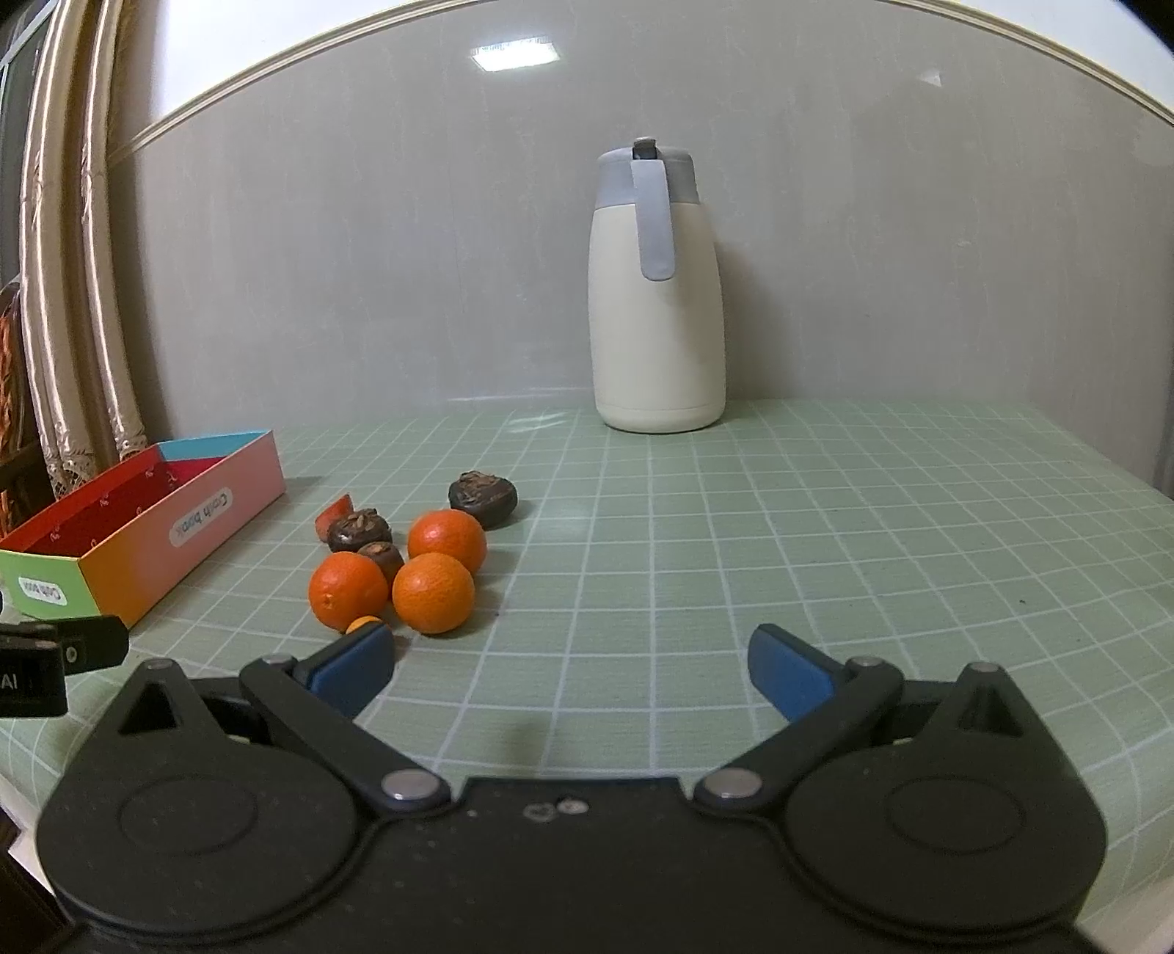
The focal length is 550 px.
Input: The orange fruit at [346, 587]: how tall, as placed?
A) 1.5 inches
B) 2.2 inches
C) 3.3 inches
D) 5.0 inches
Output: A) 1.5 inches
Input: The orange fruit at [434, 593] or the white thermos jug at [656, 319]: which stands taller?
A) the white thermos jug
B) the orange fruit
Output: A) the white thermos jug
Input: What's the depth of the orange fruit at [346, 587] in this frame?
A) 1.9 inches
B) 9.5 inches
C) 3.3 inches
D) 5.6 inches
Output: B) 9.5 inches
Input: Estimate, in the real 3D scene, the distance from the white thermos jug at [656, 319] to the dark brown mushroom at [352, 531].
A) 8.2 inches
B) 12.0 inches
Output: B) 12.0 inches
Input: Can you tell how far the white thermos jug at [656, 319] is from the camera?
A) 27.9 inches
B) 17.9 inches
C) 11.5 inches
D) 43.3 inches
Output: B) 17.9 inches
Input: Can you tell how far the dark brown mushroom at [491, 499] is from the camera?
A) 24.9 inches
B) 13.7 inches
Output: B) 13.7 inches
